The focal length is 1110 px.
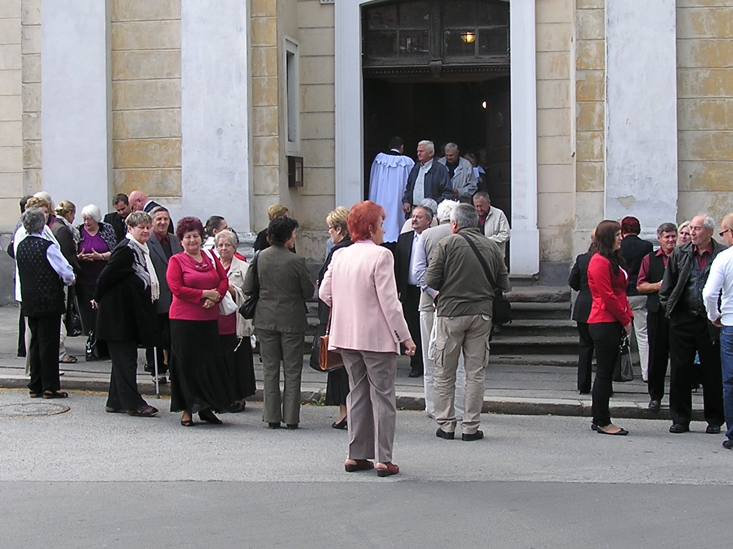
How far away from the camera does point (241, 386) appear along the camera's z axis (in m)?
10.2

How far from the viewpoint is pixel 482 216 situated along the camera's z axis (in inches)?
525

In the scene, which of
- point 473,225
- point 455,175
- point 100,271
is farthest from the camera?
point 455,175

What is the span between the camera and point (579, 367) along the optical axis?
36.3 ft

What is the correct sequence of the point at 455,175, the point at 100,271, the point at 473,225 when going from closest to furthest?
1. the point at 473,225
2. the point at 100,271
3. the point at 455,175

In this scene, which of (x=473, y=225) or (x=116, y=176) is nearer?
(x=473, y=225)

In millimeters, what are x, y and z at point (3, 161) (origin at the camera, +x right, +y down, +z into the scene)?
(-5531, -1722, 17155)

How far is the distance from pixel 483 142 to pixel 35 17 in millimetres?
6553

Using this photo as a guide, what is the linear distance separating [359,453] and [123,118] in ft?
27.2

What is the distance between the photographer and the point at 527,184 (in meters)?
14.8

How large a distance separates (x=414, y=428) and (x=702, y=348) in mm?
2584

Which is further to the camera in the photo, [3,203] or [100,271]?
[3,203]

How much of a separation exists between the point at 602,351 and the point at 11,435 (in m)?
4.91

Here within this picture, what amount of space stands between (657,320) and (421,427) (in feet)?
8.60

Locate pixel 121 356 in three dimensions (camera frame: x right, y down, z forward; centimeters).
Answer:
(-219, 74, 1005)

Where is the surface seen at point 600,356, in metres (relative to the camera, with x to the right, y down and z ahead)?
(2.00, 0.70, 9.44)

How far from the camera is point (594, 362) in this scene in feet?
37.4

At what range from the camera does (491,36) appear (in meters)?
15.3

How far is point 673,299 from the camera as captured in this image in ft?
31.1

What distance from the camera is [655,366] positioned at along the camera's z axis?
1043 centimetres

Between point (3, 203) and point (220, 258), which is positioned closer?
point (220, 258)

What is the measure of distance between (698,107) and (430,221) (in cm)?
462

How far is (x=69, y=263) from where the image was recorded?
11.5 metres
